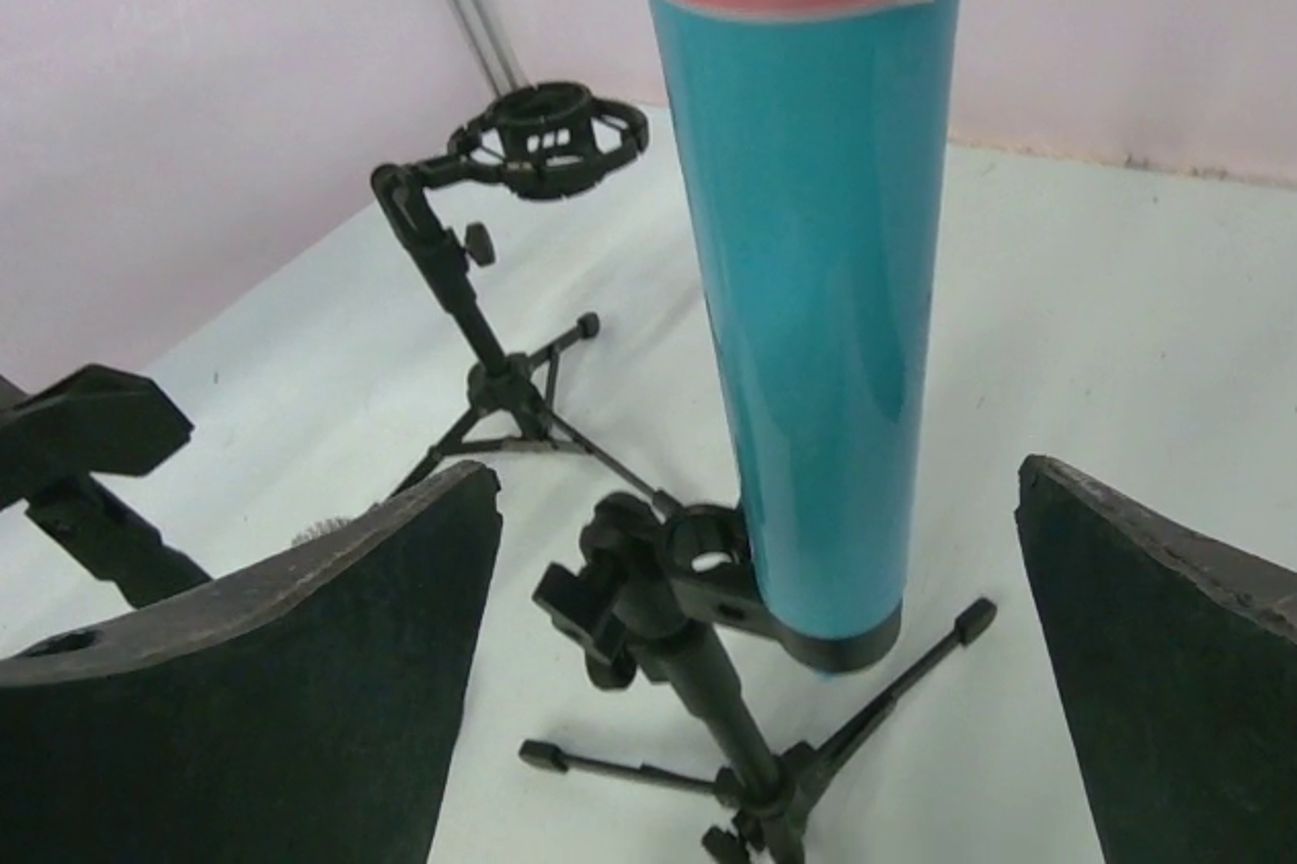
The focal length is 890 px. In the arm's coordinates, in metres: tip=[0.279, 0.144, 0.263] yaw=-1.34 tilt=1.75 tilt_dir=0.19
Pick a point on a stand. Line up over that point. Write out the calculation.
Stand: pixel (641, 606)
Where the gripper would land: (757, 477)
Gap right in the picture: about -0.043 m
Gap up in the picture: about 0.023 m, ignoring height (the point only appears below the landing spot because of the viewpoint)
Picture right, in the arm's axes = (cos(yaw), sin(yaw)) = (cos(-1.34), sin(-1.34)) = (0.229, -0.973)
Picture up, in the arm's axes = (-sin(yaw), cos(yaw)) = (0.973, 0.229)
Move = gap right * picture right + gap up * picture up = -0.043 * (0.229, -0.973) + 0.023 * (0.973, 0.229) = (0.013, 0.047) m
Target = tip + move = (0.279, 0.144) + (0.013, 0.047) = (0.292, 0.191) m
Length of the move = sqrt(0.013^2 + 0.047^2) = 0.049 m
Lined up before moving (within 0.02 m)? 0.049 >= 0.02, so no
